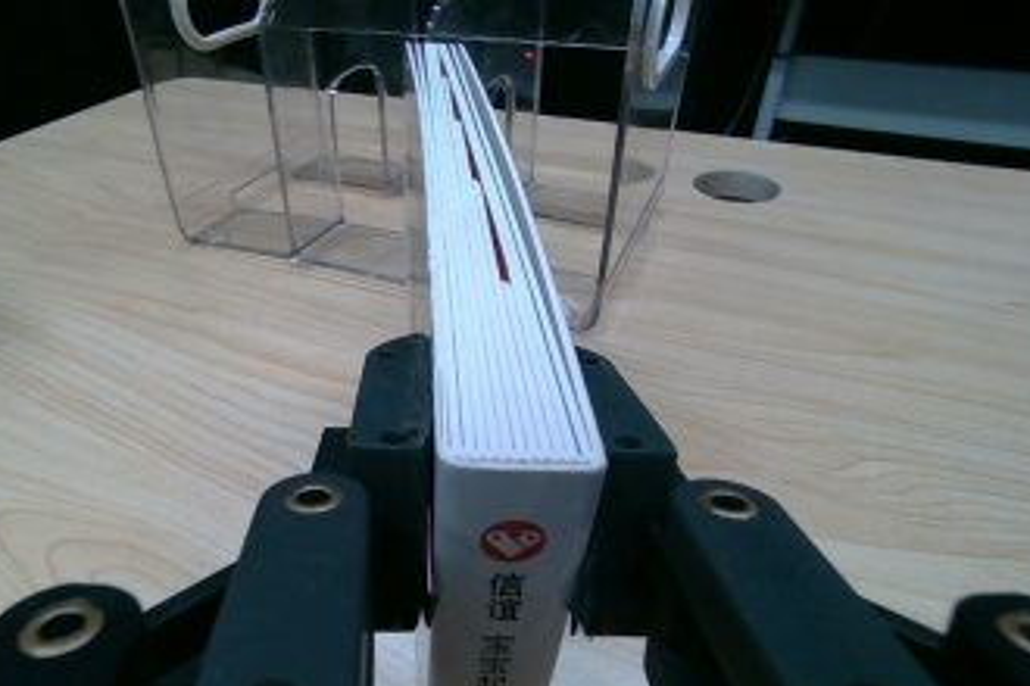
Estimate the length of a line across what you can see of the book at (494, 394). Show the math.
Real span ≈ 1.7 cm
Endpoints: (435, 396), (585, 392)
Span in pixels = √((585 - 435)² + (396 - 392)²) = 150 px
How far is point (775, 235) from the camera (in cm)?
35.8
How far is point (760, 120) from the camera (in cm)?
164.5
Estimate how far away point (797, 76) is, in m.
1.608
